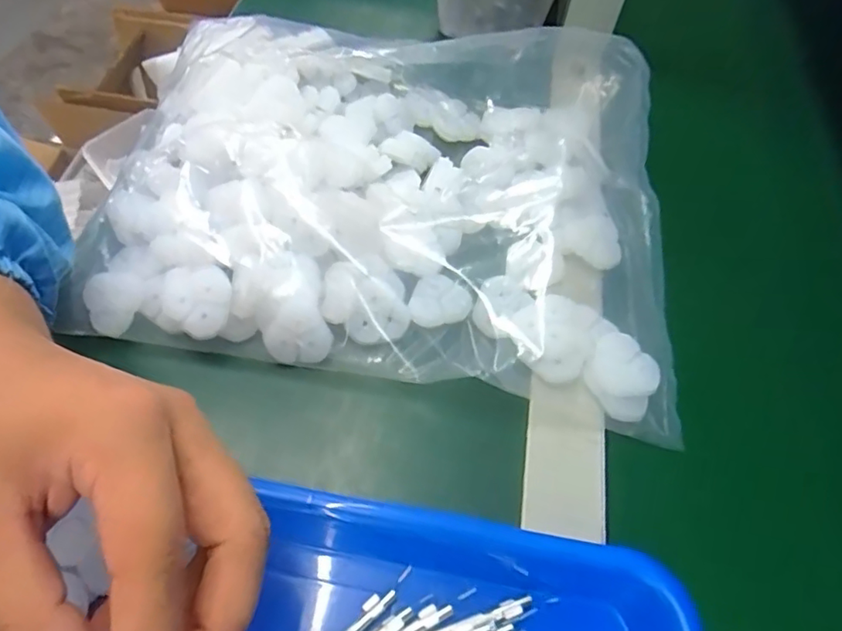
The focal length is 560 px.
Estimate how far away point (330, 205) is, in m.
0.336
